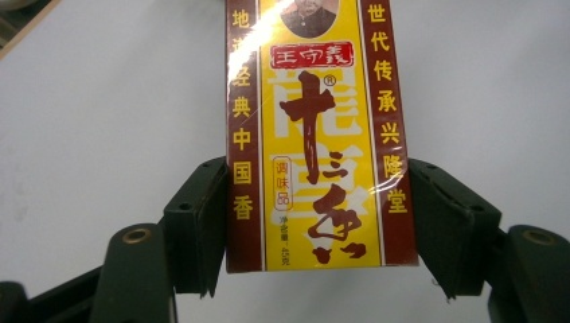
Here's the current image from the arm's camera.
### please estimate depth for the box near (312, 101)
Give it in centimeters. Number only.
8.7

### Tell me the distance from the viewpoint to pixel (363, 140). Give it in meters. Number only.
0.084

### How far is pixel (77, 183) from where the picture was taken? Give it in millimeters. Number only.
227

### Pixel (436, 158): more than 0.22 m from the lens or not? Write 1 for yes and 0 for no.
0

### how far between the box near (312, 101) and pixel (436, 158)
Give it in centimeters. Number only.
11.1

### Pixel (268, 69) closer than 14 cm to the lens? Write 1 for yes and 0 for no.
1

